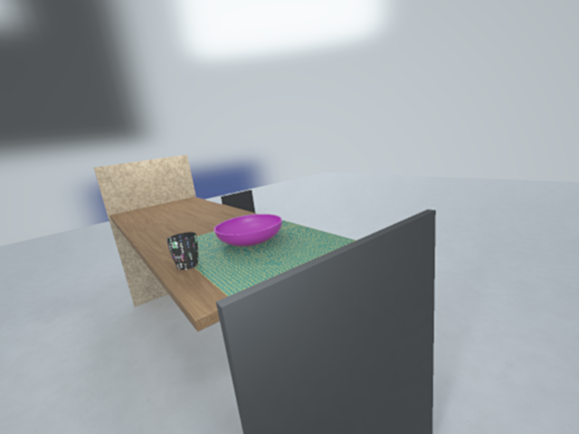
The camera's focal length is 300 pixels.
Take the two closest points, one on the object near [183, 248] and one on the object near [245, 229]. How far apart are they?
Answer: 7.5 cm
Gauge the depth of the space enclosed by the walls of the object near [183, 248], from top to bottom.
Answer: 8.9 cm
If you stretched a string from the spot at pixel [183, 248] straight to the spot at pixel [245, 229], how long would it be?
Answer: 31.0 cm
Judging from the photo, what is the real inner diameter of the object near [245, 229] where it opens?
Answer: 22.4 cm
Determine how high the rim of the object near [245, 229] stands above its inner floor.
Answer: 6.2 cm
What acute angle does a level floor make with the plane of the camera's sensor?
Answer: 75°
